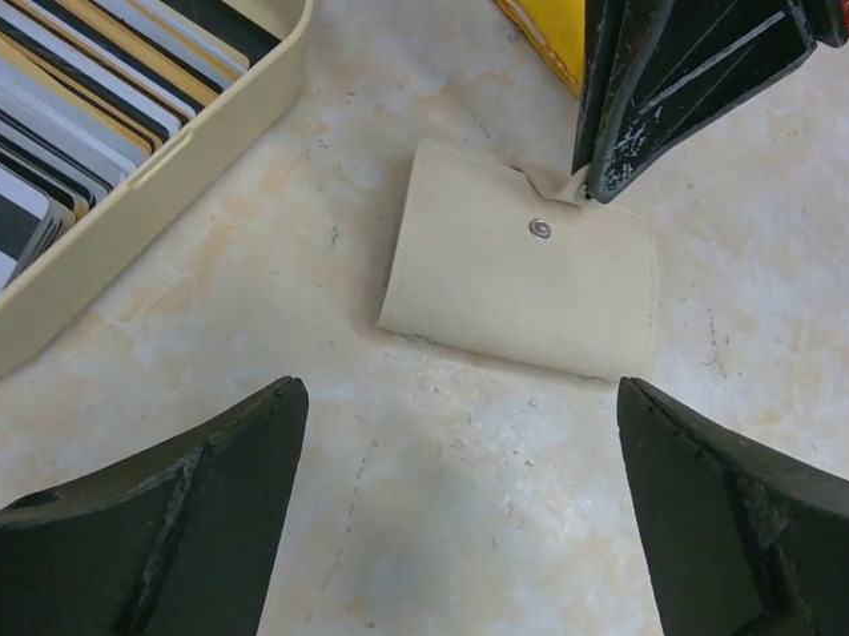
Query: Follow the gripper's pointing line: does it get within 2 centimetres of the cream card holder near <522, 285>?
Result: no
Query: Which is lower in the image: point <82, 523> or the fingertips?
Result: point <82, 523>
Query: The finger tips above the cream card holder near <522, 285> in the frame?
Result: no
